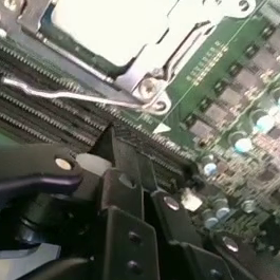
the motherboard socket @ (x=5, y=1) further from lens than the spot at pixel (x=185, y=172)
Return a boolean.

False

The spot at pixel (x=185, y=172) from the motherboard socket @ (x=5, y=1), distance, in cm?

~12.2cm

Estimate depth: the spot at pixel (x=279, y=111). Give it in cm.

The spot at pixel (x=279, y=111) sits about 21.8cm away.

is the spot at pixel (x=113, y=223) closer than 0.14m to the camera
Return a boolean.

True

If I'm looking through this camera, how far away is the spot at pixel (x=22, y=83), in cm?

The spot at pixel (x=22, y=83) sits about 19.2cm away.

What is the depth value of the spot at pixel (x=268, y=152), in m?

I'd say 0.230m.

